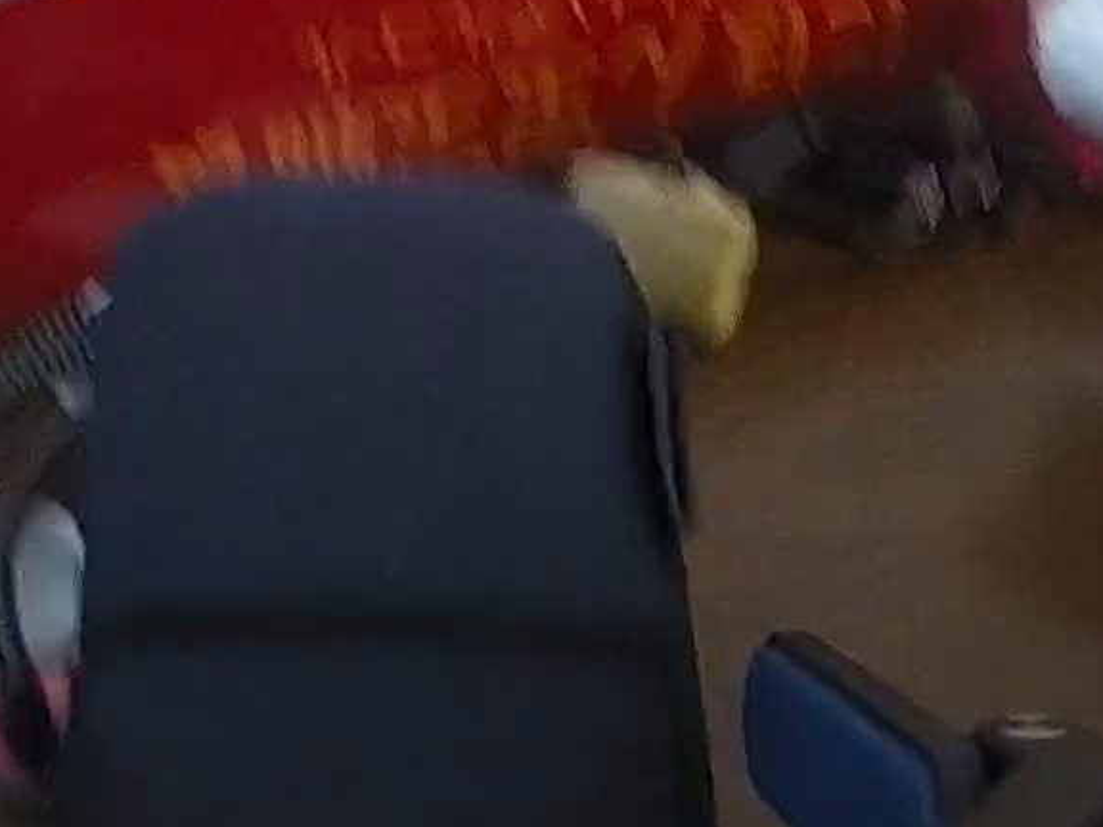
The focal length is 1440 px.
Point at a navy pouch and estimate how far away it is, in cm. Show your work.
Location: (383, 558)
Opposite edges: (82, 630), (689, 617)
Apparent size = sqrt((689 - 82)^2 + (630 - 617)^2) = 607 px
Real size: about 6.1 cm
Depth = focal length * real size / apparent size = 1440 * 6.1 / 607 = 14.5 cm
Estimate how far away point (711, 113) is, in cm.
27.4
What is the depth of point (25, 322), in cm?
26.5
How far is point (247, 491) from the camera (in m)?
0.148
